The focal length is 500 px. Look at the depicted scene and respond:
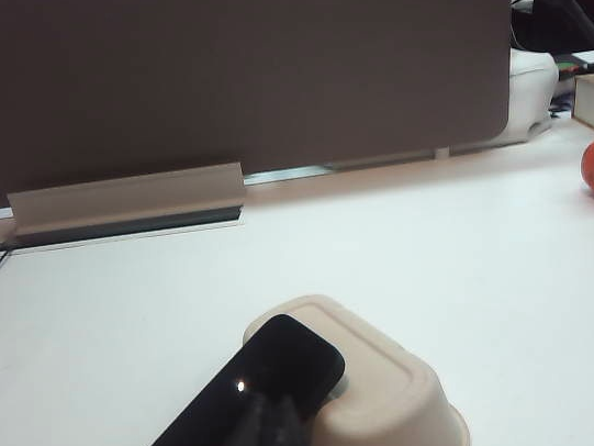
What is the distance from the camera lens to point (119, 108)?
0.781 m

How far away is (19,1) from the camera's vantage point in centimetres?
71.1

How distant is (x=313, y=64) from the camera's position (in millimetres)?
745

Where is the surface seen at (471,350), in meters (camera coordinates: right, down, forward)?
(0.144, 0.106, 0.407)

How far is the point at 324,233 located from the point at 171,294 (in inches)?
8.02

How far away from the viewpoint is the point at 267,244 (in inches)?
25.23

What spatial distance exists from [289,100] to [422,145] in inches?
9.04

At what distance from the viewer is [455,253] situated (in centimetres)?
54.9

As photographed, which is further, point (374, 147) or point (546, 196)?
point (374, 147)

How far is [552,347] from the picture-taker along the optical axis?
1.296 feet

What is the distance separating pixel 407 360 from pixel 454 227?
1.005 ft

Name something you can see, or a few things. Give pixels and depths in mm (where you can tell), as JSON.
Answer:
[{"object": "phone", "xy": [255, 401]}, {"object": "upturned beige tray", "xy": [387, 401], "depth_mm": 304}]

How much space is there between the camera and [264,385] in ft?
1.038

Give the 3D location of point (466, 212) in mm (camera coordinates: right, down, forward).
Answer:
(219, -13, 636)

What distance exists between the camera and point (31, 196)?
81.6cm

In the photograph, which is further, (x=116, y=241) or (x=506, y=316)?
(x=116, y=241)

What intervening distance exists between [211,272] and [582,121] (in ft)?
2.378

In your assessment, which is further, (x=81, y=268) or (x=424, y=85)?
(x=424, y=85)
